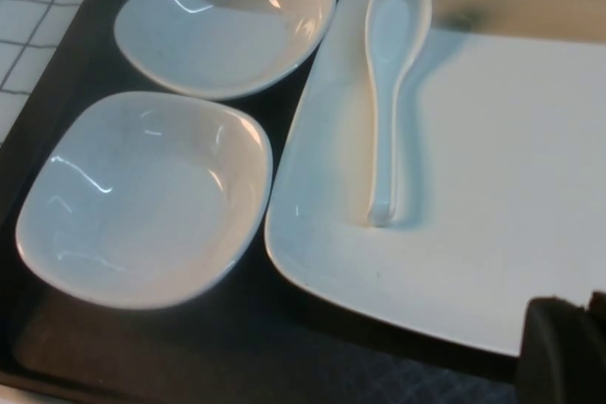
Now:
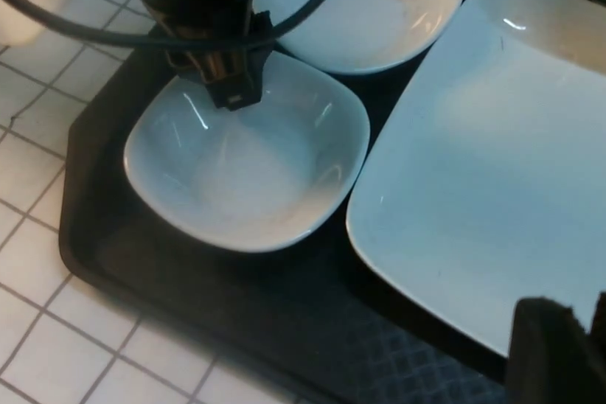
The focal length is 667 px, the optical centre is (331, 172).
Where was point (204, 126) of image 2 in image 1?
[101, 190]
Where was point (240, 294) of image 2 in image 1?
[175, 354]
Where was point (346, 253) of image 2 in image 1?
[275, 280]
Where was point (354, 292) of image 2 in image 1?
[295, 318]
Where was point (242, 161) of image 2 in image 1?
[151, 214]
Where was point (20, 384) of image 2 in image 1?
out of view
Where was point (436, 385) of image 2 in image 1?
[402, 394]
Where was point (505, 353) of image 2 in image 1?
[463, 340]
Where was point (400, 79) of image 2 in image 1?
[294, 88]
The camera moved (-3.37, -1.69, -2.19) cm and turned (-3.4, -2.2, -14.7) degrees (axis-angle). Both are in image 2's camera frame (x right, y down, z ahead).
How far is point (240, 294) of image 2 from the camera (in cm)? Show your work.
In image 1: (175, 354)
Lens distortion: small
Without the rotation = (175, 354) rotated by (3.4, 2.2, 14.7) degrees = (168, 270)
Disparity in x = 168 - 240 = -72 px
Pixels from centre = 168 - 331 = -163 px
Depth = (focal length · move right - pixels from centre · move ahead) / disparity = (667 · (-3.37) - (-163) · (-2.19)) / (-72) = (-2247.79 - 356.97) / (-72) = -2604.76 / (-72) = 36.2 cm
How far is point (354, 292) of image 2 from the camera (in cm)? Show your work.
In image 1: (295, 318)
Lens distortion: small
Without the rotation = (295, 318) rotated by (3.4, 2.2, 14.7) degrees = (290, 267)
Disparity in x = 290 - 354 = -64 px
Pixels from centre = 290 - 331 = -41 px
Depth = (focal length · move right - pixels from centre · move ahead) / disparity = (667 · (-3.37) - (-41) · (-2.19)) / (-64) = (-2247.79 - 89.79) / (-64) = -2337.58 / (-64) = 36.5 cm
